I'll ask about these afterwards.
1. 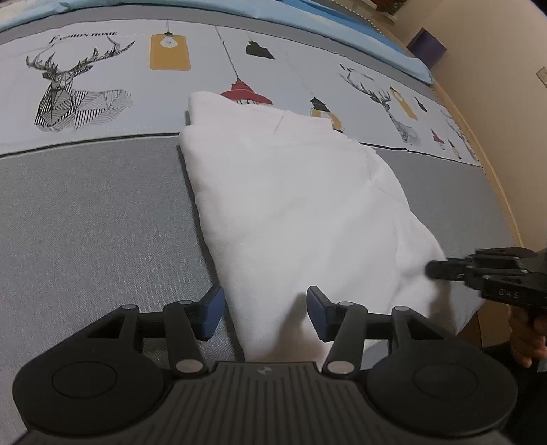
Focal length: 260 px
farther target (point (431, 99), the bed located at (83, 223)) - Point (431, 99)
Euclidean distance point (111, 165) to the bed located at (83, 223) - 6.2 centimetres
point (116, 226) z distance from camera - 18.5 centimetres
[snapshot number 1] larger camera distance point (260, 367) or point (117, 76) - Point (117, 76)
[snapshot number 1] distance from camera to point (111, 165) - 20.2 centimetres
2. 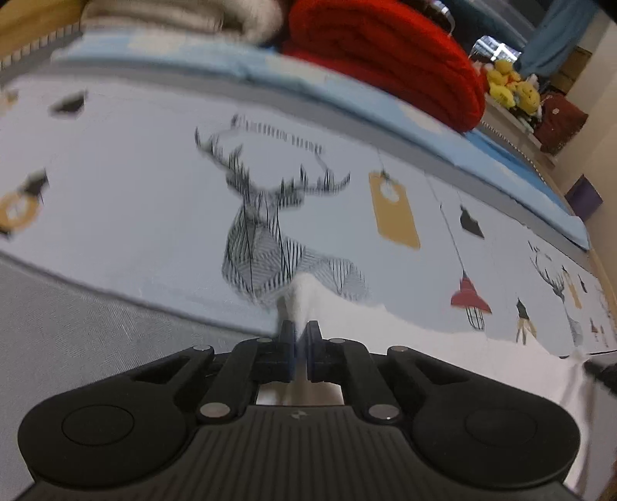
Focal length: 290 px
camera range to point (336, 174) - 33.3 centimetres
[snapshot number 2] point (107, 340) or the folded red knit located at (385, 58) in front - Point (107, 340)
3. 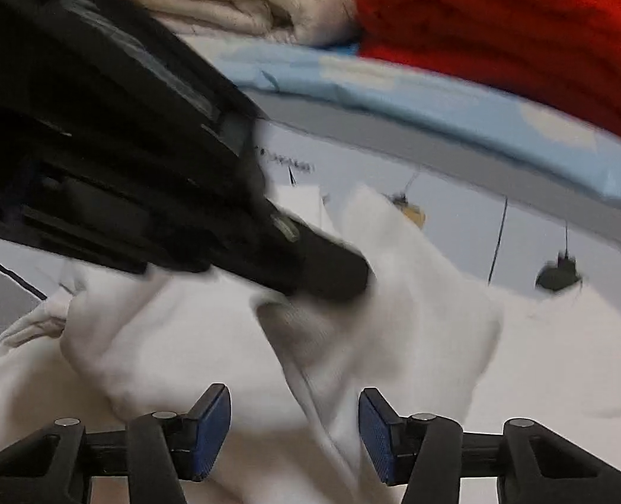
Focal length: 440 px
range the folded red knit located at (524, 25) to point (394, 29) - 21.1 centimetres
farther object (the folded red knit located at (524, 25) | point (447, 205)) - The folded red knit located at (524, 25)
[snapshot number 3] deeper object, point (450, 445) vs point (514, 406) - Point (514, 406)
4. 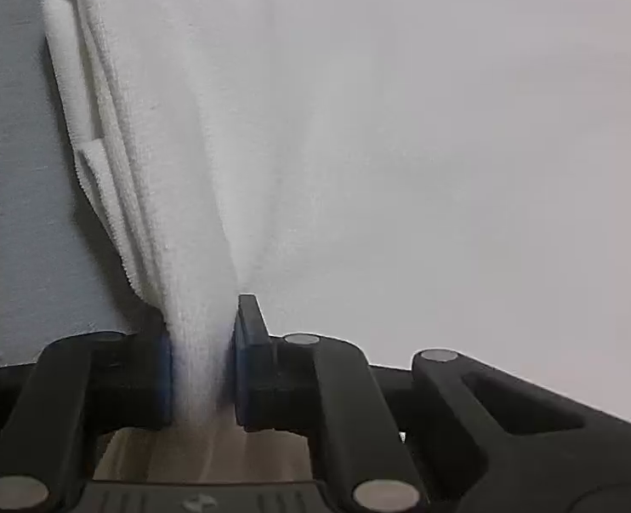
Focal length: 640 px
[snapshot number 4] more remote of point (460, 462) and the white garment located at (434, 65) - The white garment located at (434, 65)
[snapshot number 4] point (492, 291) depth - 20.3 centimetres
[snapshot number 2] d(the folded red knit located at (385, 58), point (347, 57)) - 9.0 centimetres
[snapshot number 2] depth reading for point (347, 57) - 54.2 centimetres
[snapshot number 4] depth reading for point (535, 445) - 7.6 centimetres
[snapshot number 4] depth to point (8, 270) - 17.3 centimetres
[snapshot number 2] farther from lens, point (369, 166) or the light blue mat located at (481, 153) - The light blue mat located at (481, 153)
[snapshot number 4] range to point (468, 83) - 20.7 centimetres
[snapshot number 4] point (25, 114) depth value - 18.4 centimetres
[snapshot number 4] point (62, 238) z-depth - 18.1 centimetres
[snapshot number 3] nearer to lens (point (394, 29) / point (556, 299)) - Point (556, 299)
